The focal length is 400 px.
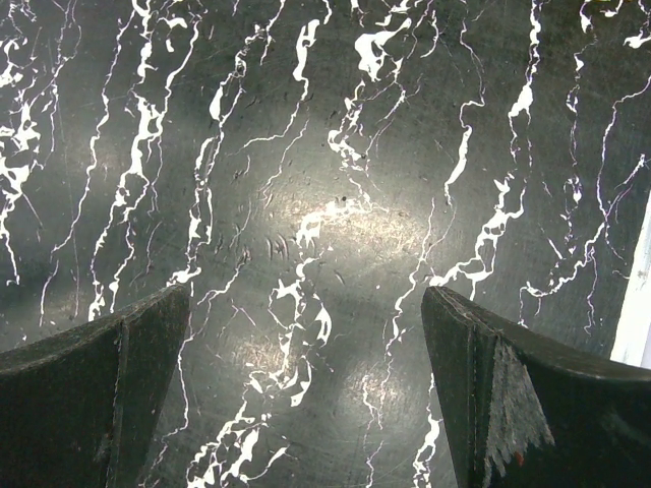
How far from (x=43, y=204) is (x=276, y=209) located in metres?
0.191

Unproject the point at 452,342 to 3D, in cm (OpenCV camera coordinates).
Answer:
(3.7, 2.8, 11.7)

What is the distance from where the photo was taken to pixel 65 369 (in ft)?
0.249

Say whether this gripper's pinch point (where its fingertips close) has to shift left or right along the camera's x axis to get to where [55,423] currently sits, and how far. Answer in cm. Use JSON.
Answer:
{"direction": "left", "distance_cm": 4.2}

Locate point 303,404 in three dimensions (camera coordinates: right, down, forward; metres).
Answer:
(-0.017, 0.120, 0.306)

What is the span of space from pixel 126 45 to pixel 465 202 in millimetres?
303

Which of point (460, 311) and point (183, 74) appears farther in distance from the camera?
point (183, 74)

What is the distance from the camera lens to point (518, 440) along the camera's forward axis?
0.262ft

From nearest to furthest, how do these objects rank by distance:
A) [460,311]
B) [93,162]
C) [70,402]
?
[70,402], [460,311], [93,162]

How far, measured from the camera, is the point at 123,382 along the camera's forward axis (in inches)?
3.88

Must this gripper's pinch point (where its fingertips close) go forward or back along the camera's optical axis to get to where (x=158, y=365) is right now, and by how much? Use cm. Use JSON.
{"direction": "back", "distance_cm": 2.9}

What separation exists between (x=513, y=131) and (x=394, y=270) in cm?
14.3

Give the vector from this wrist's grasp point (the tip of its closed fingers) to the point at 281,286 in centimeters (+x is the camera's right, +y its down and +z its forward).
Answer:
(-2.7, 1.3, 16.2)

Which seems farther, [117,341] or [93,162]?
[93,162]

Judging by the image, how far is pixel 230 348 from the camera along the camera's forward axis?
31.0 centimetres

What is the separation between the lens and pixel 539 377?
0.237 ft

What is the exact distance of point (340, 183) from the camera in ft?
1.029

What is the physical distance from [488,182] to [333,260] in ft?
0.443

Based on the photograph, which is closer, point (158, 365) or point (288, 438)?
point (158, 365)

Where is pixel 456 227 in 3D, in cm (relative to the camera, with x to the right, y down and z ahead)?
(10.0, -1.6, 30.8)

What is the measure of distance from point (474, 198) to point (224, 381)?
9.45 inches

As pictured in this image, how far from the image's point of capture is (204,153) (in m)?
0.319

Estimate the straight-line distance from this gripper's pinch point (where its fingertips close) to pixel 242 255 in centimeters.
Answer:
17.4

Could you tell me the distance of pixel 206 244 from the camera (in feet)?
1.034

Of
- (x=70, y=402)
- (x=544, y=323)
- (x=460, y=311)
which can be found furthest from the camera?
(x=544, y=323)

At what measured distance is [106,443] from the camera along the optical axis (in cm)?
9.0

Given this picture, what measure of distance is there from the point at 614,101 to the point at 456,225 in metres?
0.158
